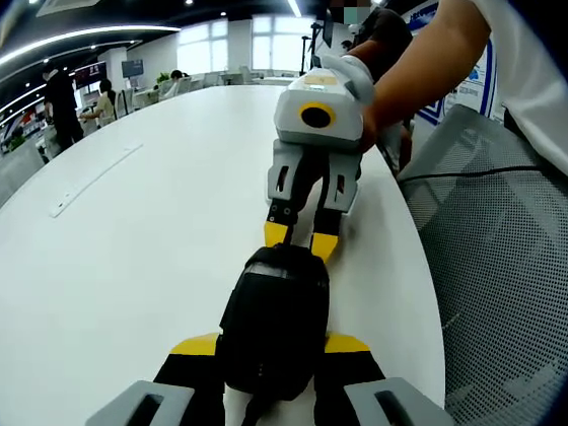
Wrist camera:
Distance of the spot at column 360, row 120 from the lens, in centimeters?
About 15.7 centimeters.

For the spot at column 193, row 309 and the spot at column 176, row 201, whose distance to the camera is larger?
The spot at column 176, row 201.

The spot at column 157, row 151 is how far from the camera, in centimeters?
About 40.6 centimeters.

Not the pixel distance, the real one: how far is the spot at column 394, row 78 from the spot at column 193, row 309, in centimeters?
About 36.5 centimeters.

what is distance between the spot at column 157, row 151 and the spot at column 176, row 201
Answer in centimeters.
About 22.8 centimeters.

